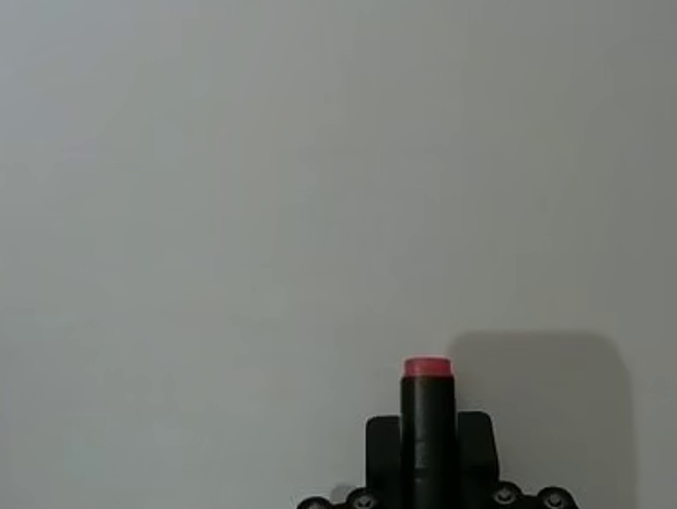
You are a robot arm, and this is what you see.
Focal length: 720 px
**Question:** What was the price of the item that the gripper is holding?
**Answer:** The price of the item cannot be determined from the photo.

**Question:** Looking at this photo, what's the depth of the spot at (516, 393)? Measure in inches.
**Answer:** 7.7

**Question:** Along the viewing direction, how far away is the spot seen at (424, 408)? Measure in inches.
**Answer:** 6.1

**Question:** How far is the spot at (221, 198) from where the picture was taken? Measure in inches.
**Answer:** 8.5

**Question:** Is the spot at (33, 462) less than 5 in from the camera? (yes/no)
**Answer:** no

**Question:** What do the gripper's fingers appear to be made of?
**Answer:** The gripper's fingers appear to be made of plastic.

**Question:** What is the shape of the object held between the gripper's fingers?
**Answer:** The held object is cylindrical.

